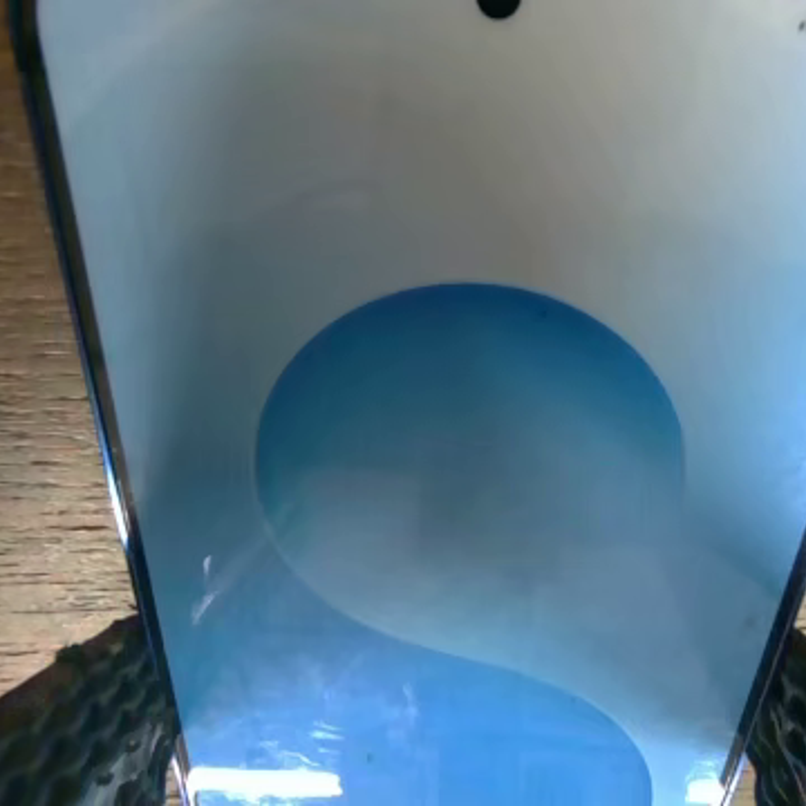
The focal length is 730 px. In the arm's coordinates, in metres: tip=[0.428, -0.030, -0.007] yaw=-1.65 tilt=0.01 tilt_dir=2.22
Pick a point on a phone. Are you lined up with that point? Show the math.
Phone: pixel (491, 245)
Going straight down, the gripper lands at: (468, 661)
Offset right in the image ≈ 0.002 m
Offset up in the image ≈ 0.056 m
Image right, in the arm's axes = (cos(yaw), sin(yaw)) = (cos(-1.65), sin(-1.65)) = (-0.079, -0.997)
Image up, in the arm's axes = (-sin(yaw), cos(yaw)) = (0.997, -0.079)
Move = offset right × image right + offset up × image up = 0.002 × (-0.079, -0.997) + 0.056 × (0.997, -0.079) = (0.056, -0.006) m
New position = tip + move = (0.428, -0.030) + (0.056, -0.006) = (0.484, -0.036) m
Distance to move = √(0.056² + (-0.006)²) = 0.056 m
Lined up (within 0.02 m)? 0.056 ≥ 0.02, so no
